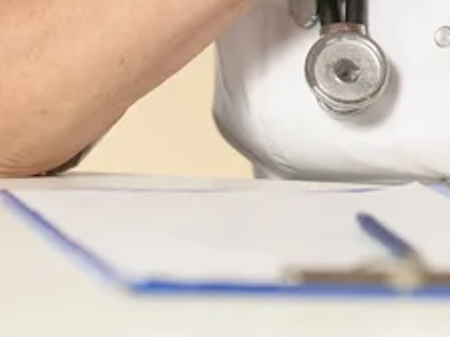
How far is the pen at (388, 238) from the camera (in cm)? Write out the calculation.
Edge pixels: (358, 213), (418, 264)
Physical size across the view ≈ 3.2 cm
Apparent size = sqrt((418 - 358)^2 + (264 - 213)^2) = 79 px
Focal length ≈ 2990 px
Depth = focal length * physical size / apparent size = 2990 * 3.2 / 79 = 121.1 cm
